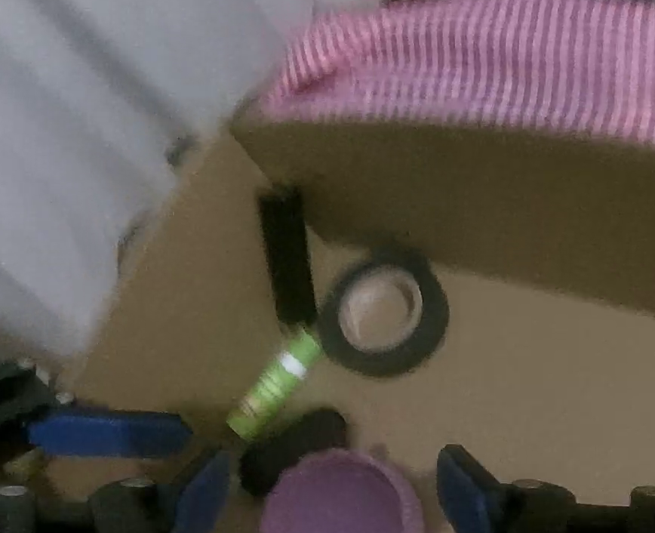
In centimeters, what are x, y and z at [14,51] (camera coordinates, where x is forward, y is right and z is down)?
(89.3, -58.9, -42.1)

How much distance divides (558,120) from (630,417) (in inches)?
7.35

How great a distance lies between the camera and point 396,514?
22.3 centimetres

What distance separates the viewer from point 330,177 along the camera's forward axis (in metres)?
0.257

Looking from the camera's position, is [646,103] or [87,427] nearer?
[87,427]

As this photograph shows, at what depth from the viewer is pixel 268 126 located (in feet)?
0.804

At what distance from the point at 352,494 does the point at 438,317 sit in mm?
93

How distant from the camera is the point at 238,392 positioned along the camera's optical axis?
0.296m

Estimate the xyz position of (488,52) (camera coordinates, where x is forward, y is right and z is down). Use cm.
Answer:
(34.3, 10.5, -14.3)

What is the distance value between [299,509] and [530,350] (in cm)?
12.9

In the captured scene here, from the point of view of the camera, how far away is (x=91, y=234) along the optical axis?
1135mm

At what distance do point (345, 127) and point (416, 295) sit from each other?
9.6 centimetres

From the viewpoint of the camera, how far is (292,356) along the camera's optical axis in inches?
11.45

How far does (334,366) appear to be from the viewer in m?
0.291

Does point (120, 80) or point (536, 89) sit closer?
point (536, 89)

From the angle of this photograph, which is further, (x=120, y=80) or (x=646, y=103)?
(x=120, y=80)

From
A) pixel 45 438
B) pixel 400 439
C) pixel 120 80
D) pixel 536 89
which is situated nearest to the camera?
pixel 45 438

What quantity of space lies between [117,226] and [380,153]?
42.38 inches

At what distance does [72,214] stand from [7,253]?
173 mm

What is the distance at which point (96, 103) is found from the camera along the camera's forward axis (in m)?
1.061

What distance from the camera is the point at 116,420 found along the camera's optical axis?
18.3cm

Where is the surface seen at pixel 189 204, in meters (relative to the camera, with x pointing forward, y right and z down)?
(0.251, -0.063, -0.029)

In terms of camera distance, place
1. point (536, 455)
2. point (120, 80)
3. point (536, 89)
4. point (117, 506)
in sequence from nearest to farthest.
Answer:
point (117, 506) < point (536, 455) < point (536, 89) < point (120, 80)
